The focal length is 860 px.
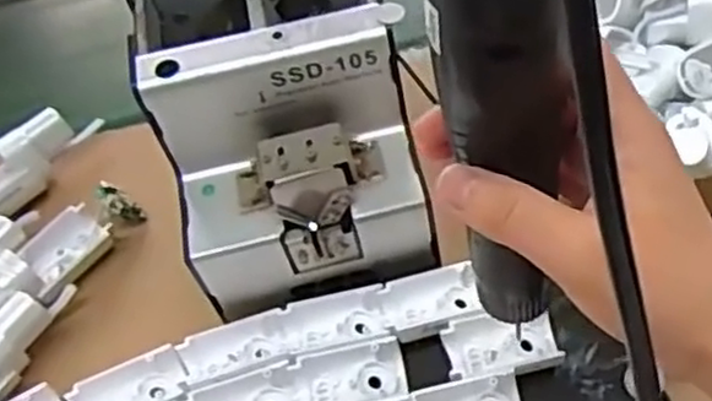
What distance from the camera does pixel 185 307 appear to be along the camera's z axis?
54.9cm

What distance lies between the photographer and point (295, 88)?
435 millimetres

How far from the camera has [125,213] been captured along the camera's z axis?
0.549m

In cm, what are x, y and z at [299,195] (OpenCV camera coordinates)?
(-2.7, -0.2, 43.7)

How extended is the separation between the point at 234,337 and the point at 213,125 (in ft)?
0.376

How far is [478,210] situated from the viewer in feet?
0.858

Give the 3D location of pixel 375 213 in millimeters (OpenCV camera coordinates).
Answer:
(11, 7, 446)

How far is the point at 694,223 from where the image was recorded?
0.834 feet

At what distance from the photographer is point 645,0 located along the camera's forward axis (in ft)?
1.649

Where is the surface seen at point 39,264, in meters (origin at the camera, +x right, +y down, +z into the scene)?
(-0.183, 0.038, 0.533)

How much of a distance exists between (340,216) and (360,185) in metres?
0.019

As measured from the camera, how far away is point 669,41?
50.3 centimetres

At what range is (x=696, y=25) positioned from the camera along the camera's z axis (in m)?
0.489

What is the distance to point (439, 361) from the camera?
0.459m
